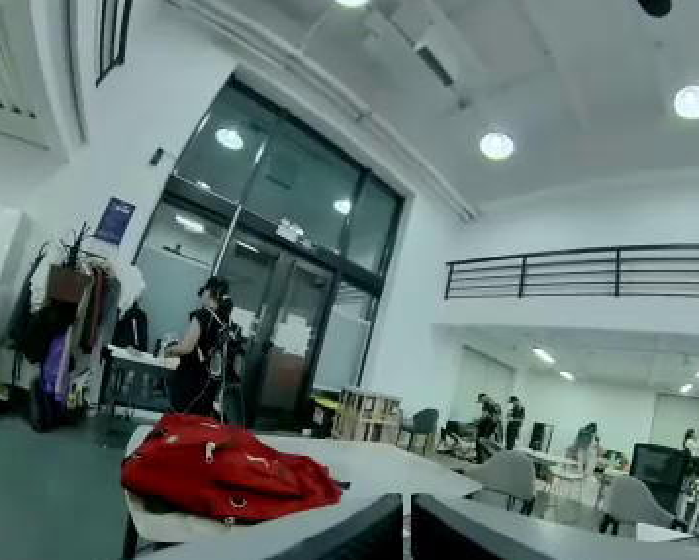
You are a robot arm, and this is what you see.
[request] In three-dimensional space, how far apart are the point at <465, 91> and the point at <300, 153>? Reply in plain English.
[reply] Going straight from the point at <465, 91> to the point at <300, 153> covers 8.5 feet.
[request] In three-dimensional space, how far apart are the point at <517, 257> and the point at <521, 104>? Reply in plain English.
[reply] Going straight from the point at <517, 257> to the point at <521, 104> covers 7.9 feet.
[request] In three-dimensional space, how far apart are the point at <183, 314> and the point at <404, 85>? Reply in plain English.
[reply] Going straight from the point at <183, 314> to the point at <404, 85> covers 14.3 feet.
